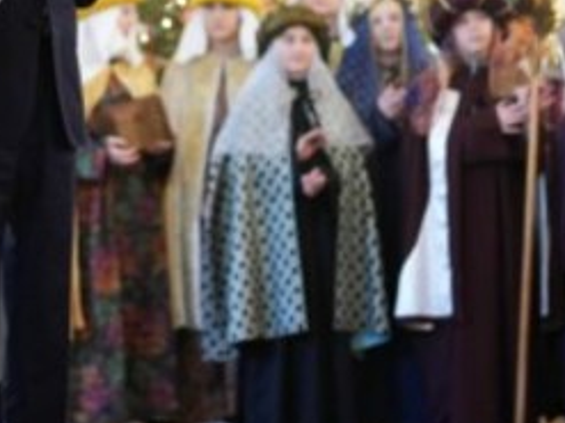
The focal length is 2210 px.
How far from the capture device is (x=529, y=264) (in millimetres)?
6598

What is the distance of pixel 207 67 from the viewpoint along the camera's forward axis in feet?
23.8

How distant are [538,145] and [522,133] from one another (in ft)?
0.29

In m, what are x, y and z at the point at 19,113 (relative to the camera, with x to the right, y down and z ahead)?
(-0.47, -0.18, 3.93)

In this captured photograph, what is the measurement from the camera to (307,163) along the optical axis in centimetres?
683

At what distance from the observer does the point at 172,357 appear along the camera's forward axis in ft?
23.0

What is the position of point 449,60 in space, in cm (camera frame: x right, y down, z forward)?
(52, -47, 692)

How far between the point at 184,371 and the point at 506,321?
3.62ft

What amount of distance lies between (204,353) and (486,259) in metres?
0.95

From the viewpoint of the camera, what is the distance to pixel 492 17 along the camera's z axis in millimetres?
6873

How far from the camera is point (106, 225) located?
6.95 meters

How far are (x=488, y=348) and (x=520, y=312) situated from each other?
15 centimetres

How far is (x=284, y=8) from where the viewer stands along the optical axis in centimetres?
694

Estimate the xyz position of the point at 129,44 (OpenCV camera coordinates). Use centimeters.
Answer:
(-50, -54, 717)

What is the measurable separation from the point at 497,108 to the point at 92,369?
149 cm

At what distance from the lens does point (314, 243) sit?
682cm

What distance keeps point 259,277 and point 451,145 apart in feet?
2.34

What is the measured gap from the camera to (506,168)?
6.75 m
